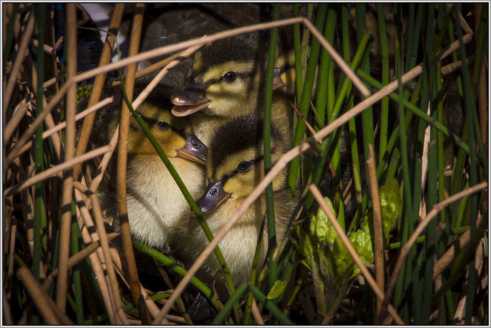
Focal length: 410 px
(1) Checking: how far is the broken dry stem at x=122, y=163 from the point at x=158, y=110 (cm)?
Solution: ~10.0 cm
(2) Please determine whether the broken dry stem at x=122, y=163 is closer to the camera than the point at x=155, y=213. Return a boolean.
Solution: True
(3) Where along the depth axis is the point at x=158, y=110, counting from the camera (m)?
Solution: ~0.286 m
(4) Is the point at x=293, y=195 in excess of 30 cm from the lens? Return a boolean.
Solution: False
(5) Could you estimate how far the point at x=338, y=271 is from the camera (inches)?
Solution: ~7.0 in
